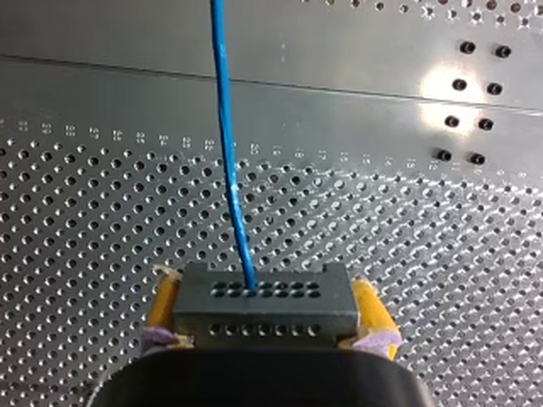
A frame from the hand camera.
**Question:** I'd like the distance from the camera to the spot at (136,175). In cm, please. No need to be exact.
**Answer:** 45

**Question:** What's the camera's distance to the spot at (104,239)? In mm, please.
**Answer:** 470

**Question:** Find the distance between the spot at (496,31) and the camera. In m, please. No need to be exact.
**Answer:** 0.43

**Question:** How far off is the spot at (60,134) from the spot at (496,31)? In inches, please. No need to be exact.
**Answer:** 15

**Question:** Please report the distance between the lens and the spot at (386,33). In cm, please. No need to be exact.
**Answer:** 43

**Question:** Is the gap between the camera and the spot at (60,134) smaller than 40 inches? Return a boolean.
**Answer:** True

